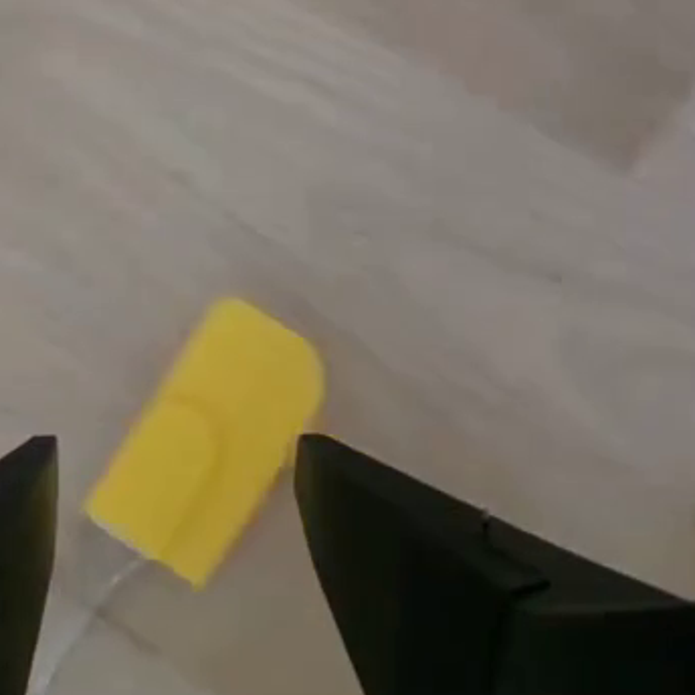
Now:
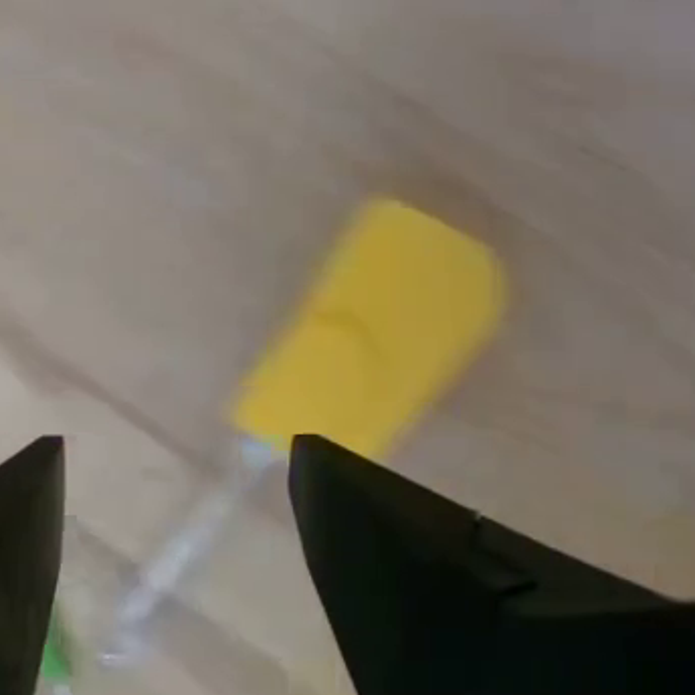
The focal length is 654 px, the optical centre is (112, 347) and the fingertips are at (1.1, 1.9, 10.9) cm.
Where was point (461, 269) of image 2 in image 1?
[291, 359]
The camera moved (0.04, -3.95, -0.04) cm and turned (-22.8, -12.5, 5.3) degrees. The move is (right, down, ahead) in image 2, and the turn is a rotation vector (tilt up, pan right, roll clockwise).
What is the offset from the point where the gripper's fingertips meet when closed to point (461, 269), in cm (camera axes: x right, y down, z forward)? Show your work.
In image 1: (291, 359)
Lens distortion: small
Without the rotation = (291, 359) rotated by (22.8, 12.5, -5.3) degrees = (470, 45)
Disparity in y = 45 - 269 = -224 px
Pixels from centre = 45 - 347 = -302 px
Depth = (focal length * move down - pixels from centre * move ahead) / disparity = (654 * (-3.95) - (-302) * (-0.04)) / (-224) = (-2583.3 - 12.08) / (-224) = -2595.38 / (-224) = 11.6 cm
Right of the camera = (x - centre x) * depth / focal length = (461 - 112) * 11.6 / 654 = 6.2 cm
Down from the camera = (y - centre y) * depth / focal length = (269 - 347) * 11.6 / 654 = -1.4 cm
From the fingertips = (right, down, depth) - fingertips = (6.2, -1.4, 11.6) - (1.1, 1.9, 10.9) = (5.1, -3.3, 0.7) cm
Would the fingertips close on that exact spot? no
